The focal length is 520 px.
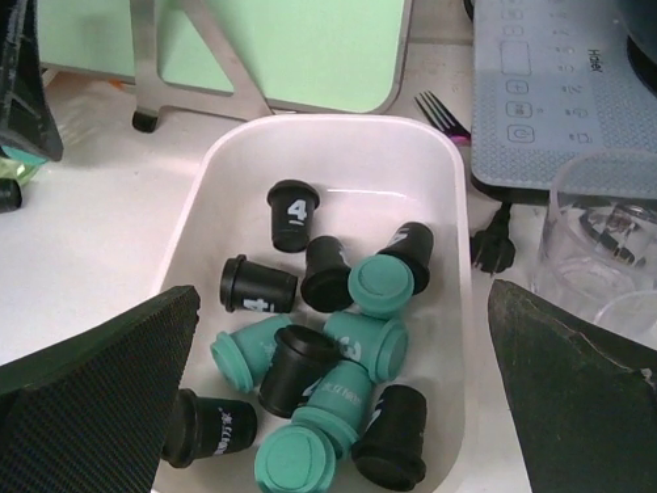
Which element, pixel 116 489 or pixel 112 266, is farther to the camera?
pixel 112 266

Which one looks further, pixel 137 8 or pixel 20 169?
pixel 20 169

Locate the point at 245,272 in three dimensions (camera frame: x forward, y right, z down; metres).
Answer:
(0.313, -0.050, 0.015)

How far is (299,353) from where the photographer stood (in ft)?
0.876

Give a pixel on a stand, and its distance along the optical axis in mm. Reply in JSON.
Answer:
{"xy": [147, 50], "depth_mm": 384}

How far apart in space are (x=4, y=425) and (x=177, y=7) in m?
0.357

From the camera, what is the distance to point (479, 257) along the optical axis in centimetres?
31.9

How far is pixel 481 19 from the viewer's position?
1.402 feet

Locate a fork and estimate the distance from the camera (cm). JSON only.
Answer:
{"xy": [443, 114], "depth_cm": 42.0}

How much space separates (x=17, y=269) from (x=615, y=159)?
0.397 m

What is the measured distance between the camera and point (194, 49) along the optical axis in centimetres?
38.1

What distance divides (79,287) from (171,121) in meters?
0.175

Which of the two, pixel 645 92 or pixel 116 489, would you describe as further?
pixel 645 92

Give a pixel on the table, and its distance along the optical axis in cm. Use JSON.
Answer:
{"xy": [37, 273], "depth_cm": 36.6}

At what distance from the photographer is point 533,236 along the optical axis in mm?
342

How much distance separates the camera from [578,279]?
25.9cm

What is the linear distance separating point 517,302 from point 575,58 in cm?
33.4

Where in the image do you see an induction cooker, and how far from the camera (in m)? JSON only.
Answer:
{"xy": [575, 88], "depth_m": 0.361}

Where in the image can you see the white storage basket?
[443, 201]

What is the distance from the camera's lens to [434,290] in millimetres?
316

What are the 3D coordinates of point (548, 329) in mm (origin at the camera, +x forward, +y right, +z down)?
(104, 45, 17)

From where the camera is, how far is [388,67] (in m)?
0.341
